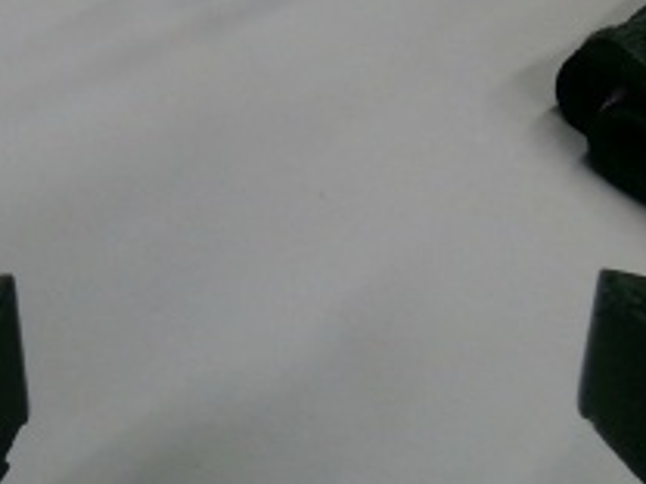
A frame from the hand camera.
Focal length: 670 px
What's the camera's distance to the point at (430,426)?
Options: 0.141 meters | 0.214 meters
-> 0.141 meters
In this picture, how far from the camera is the point at (178,209)?
Options: 0.097 meters | 0.164 meters
-> 0.164 meters
Tell me the distance from the camera to the point at (287,13).
Options: 0.218 meters | 0.371 meters
-> 0.218 meters
At what distance from the camera does the point at (486,7) appear?
Options: 0.454 meters | 0.236 meters | 0.875 meters
-> 0.236 meters
how about the point at (284,283), is it farther than 0.3 meters from the camera
Options: Yes | No
-> No
Could you tell me how far apart the point at (486,7) and the point at (166,466) really are?
Options: 0.184 meters | 0.324 meters
-> 0.184 meters
